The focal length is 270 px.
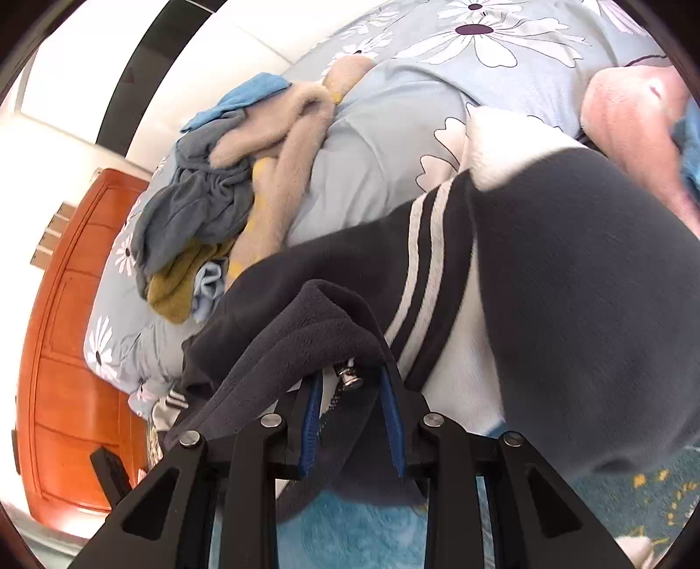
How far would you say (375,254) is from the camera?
179 mm

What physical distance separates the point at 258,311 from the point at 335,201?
0.113 meters

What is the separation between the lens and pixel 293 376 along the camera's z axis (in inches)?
4.19

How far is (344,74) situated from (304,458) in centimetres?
42.0

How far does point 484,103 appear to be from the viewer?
0.140 m

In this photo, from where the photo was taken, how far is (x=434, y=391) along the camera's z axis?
5.01 inches

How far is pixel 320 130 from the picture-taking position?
0.842ft

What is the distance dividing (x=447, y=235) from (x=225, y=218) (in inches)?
9.54

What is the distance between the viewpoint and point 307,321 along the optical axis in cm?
11.8

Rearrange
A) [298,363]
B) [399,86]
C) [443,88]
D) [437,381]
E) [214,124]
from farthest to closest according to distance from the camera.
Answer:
1. [214,124]
2. [399,86]
3. [443,88]
4. [437,381]
5. [298,363]

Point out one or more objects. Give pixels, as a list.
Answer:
- orange wooden headboard (75, 350)

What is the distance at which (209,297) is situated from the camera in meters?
0.298

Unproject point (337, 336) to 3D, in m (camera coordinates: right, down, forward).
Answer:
(-0.005, 0.015, 0.110)

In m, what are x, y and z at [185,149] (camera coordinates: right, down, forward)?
(-0.199, -0.184, 0.242)

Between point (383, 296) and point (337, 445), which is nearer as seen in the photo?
point (337, 445)

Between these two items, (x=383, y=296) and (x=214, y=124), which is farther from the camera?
(x=214, y=124)

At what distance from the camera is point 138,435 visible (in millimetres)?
618

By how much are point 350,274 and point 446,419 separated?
0.408 feet
